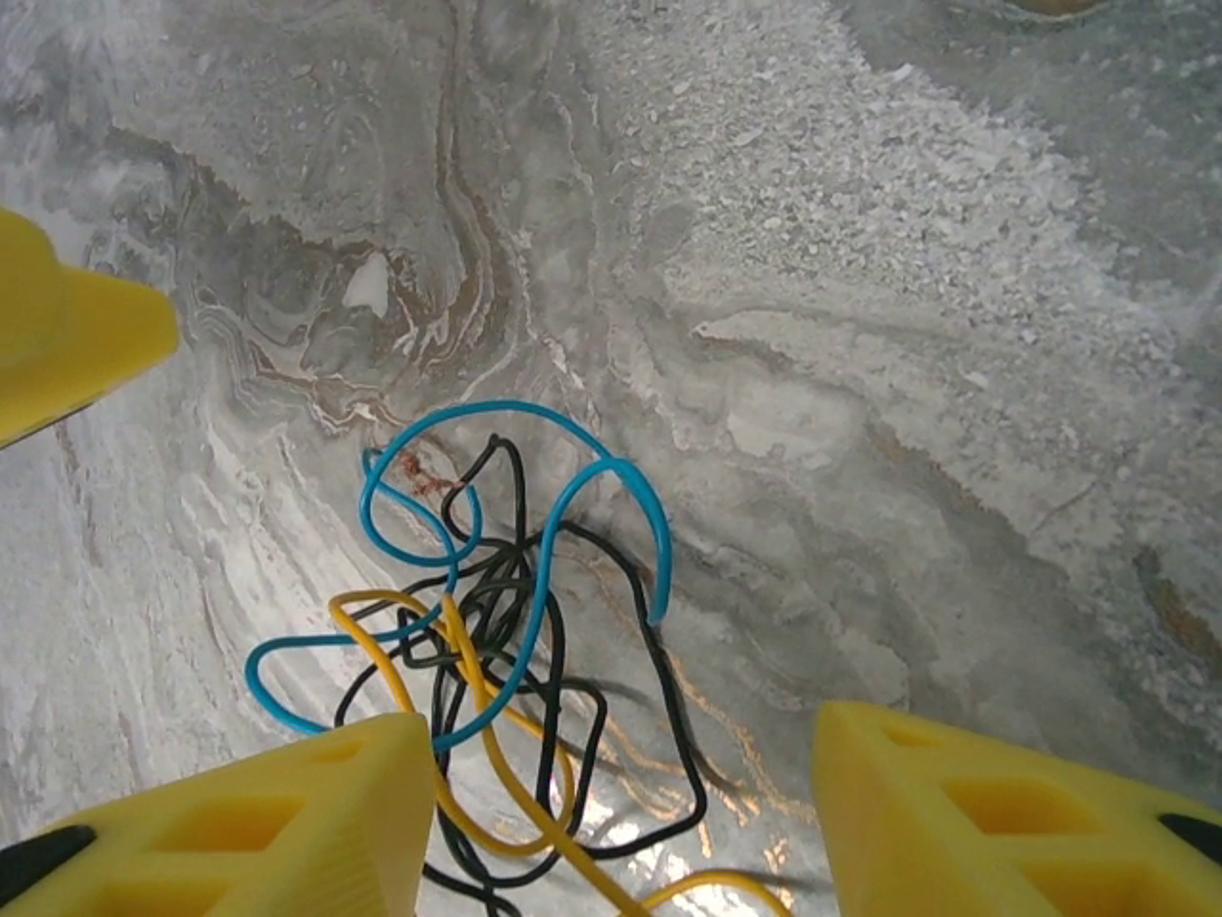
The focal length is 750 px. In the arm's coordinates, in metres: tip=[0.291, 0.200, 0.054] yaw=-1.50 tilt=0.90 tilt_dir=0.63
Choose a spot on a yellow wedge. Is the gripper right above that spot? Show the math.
Yellow wedge: pixel (67, 325)
Going straight down, the gripper lands at: (752, 723)
Gap right in the image ≈ -0.132 m
Gap up in the image ≈ 0.088 m
Image right, in the arm's axes = (cos(yaw), sin(yaw)) = (cos(-1.50), sin(-1.50)) = (0.071, -0.997)
Image up, in the arm's axes = (-sin(yaw), cos(yaw)) = (0.997, 0.071)
Move = gap right * image right + gap up * image up = -0.132 * (0.071, -0.997) + 0.088 * (0.997, 0.071) = (0.078, 0.138) m
Goal = tip + move = (0.291, 0.200) + (0.078, 0.138) = (0.369, 0.338) m
Distance to move = sqrt(0.078^2 + 0.138^2) = 0.159 m
Lined up (within 0.02 m)? 0.159 >= 0.02, so no
